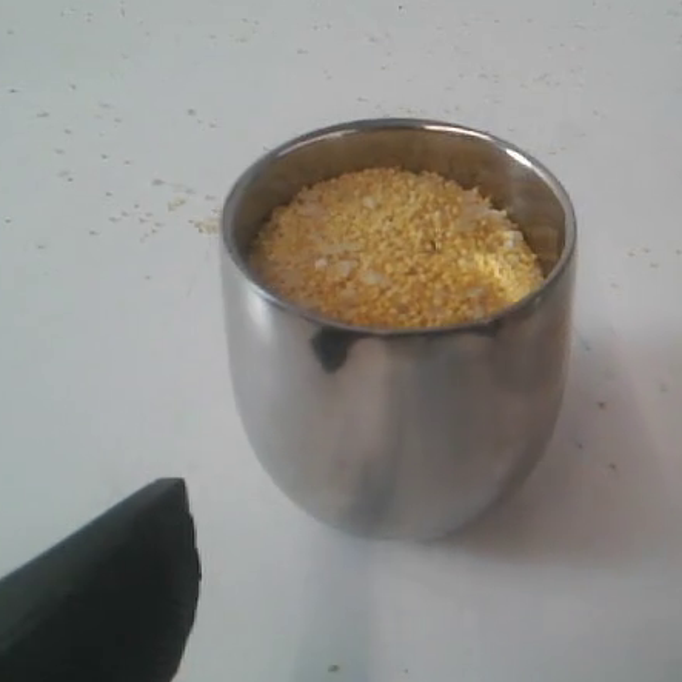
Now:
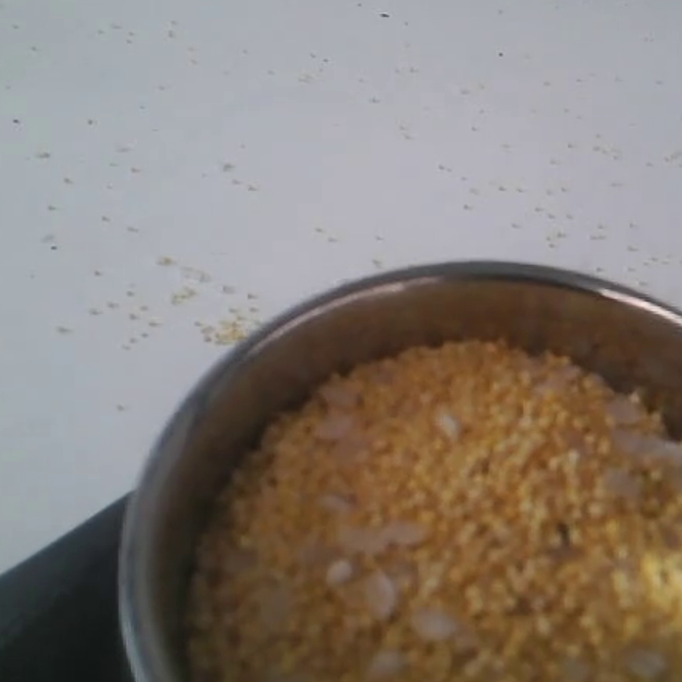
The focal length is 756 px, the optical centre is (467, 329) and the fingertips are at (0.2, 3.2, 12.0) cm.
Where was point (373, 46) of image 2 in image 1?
[293, 8]
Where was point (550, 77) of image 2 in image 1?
[441, 23]
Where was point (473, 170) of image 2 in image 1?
[384, 100]
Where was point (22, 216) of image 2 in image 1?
[38, 160]
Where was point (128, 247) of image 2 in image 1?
[127, 174]
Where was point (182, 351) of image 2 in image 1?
[183, 239]
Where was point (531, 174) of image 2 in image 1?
[431, 98]
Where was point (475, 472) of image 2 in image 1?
[385, 221]
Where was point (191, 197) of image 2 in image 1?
[167, 135]
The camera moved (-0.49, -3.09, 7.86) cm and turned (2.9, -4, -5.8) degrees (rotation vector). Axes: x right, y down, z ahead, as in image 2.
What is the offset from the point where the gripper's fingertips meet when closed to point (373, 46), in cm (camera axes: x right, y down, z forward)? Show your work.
Same point in image 1: (293, 8)
Lens distortion: small
Corrected for the turn = (293, 8) rotated by (-2.9, 4, 5.8) degrees = (381, 43)
Shift in x = 381 - 373 = 8 px, too small to triangulate
Depth ~ 32.9 cm
Right of the camera = (x - centre x) * depth / focal length = (373 - 467) * 32.9 / 756 = -4.1 cm
Down from the camera = (y - centre y) * depth / focal length = (46 - 329) * 32.9 / 756 = -12.3 cm
From the fingertips = (right, down, depth) - fingertips = (-4.1, -12.3, 32.9) - (0.2, 3.2, 12.0) = (-4.3, -15.5, 20.9) cm
Would closing now pinch that exact spot? no
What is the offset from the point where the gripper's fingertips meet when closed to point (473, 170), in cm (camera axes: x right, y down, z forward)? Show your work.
Same point in image 1: (384, 100)
Lens distortion: small
Corrected for the turn = (384, 100) rotated by (-2.9, 4, 5.8) degrees = (459, 138)
Shift in y = 138 - 170 = -32 px
Pixels from centre = 138 - 329 = -191 px
Depth = (focal length * move down - pixels from centre * move ahead) / shift = (756 * (-3.09) - (-191) * 7.86) / (-32) = (-2336.04 - (-1501.26)) / (-32) = -834.78 / (-32) = 26.1 cm
Right of the camera = (x - centre x) * depth / focal length = (473 - 467) * 26.1 / 756 = 0.2 cm
Down from the camera = (y - centre y) * depth / focal length = (170 - 329) * 26.1 / 756 = -5.5 cm
From the fingertips = (right, down, depth) - fingertips = (0.2, -5.5, 26.1) - (0.2, 3.2, 12.0) = (0.0, -8.7, 14.1) cm
Would closing now pinch that exact spot? no
